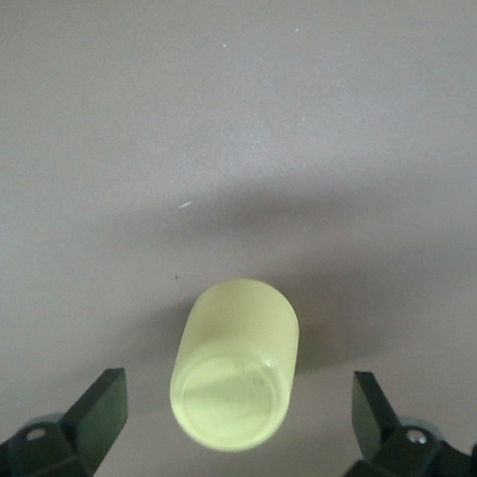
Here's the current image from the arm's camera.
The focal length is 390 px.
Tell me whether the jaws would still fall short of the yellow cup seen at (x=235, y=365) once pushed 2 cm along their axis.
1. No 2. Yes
1. No

